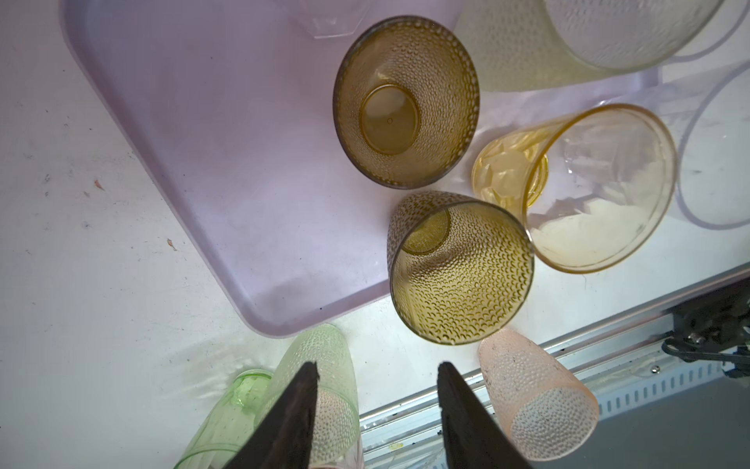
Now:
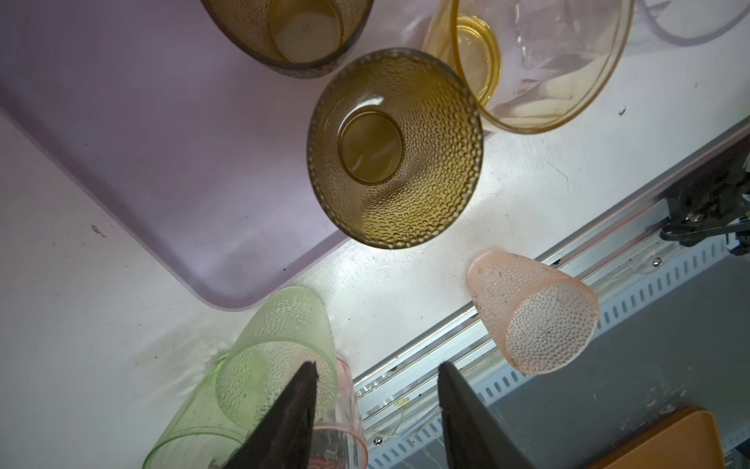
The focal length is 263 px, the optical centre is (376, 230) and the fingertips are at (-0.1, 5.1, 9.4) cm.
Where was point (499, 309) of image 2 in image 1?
[509, 395]
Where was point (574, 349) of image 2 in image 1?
[570, 444]
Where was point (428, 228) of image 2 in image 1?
[471, 330]
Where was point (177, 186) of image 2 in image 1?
[249, 222]
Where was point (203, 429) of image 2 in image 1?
[232, 447]
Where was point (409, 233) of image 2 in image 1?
[453, 329]
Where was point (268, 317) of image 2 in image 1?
[300, 350]
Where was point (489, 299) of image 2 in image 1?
[500, 380]
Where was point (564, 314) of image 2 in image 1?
[564, 407]
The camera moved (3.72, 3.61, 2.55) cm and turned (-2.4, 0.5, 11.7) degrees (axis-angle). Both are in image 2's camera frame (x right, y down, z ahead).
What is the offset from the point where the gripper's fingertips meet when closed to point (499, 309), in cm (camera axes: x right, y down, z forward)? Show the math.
Match in image 1: (509, 395)
Lens distortion: small, but non-square pixels can throw off triangulation
Depth by eye ≈ 18.6 cm
Right of the camera ≈ 8.7 cm
Down from the camera ≈ 5.2 cm
Offset = (right, down, depth) - fingertips = (8.7, 5.2, 18.6) - (-0.1, 5.1, 9.4) = (8.8, 0.1, 9.2) cm
Would closing now pinch that exact spot? no
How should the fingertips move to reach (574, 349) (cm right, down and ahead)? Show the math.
Match in image 1: (570, 444)
Lens distortion: small, but non-square pixels can throw off triangulation
Depth by eye ≈ 19.6 cm
Right of the camera ≈ 14.8 cm
Down from the camera ≈ 8.3 cm
Offset = (right, down, depth) - fingertips = (14.8, 8.3, 19.6) - (-0.1, 5.1, 9.4) = (14.9, 3.2, 10.2) cm
Would closing now pinch that exact spot? no
